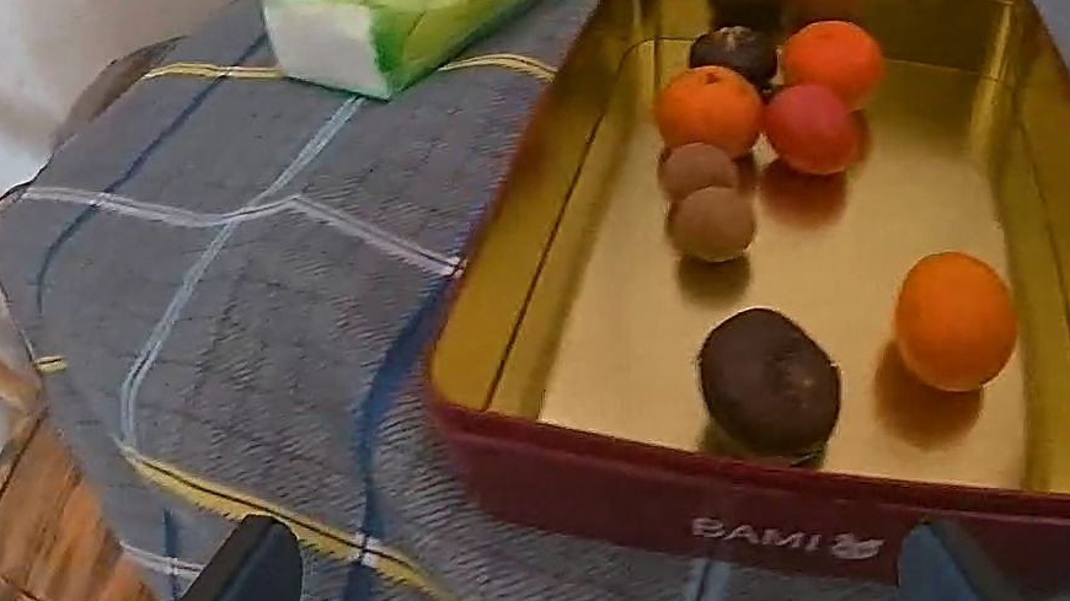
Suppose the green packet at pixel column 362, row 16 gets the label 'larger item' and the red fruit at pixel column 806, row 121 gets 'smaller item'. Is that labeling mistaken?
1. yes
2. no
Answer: 2
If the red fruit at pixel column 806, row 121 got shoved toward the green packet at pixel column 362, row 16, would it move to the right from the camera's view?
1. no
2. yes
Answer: 1
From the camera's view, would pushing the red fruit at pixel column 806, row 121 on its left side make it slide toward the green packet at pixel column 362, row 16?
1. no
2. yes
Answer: 1
